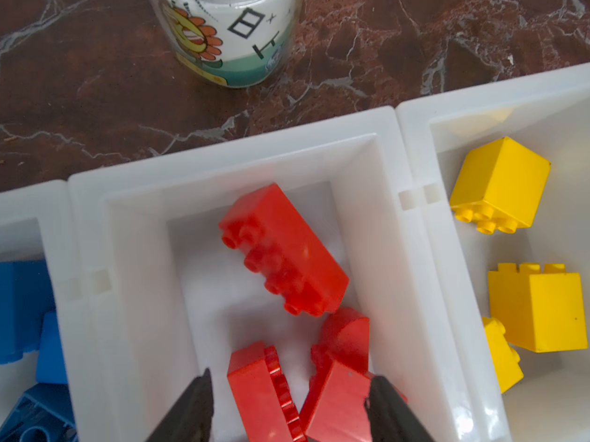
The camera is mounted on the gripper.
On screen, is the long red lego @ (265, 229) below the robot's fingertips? No
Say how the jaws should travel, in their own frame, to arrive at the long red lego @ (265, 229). 0.4 in to the left / 0.9 in up / 2.2 in forward
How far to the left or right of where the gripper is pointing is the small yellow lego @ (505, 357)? 4.5 in to the right
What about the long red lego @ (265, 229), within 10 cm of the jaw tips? Yes
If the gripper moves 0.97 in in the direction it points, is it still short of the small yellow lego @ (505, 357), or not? Yes
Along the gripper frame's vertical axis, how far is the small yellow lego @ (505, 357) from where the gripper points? 1.9 in down
